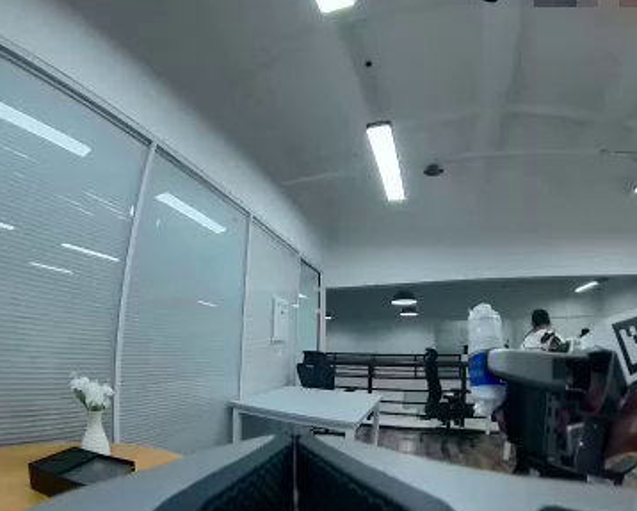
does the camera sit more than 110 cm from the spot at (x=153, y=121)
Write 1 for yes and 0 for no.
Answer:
1
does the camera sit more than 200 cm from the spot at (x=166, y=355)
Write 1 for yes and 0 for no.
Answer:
0
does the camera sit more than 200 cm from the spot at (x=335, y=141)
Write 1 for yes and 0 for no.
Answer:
1
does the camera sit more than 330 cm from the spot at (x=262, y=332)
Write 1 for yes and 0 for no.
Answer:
0
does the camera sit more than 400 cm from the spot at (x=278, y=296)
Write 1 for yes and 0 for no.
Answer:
0
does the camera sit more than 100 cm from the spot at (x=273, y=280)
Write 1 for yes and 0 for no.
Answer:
1
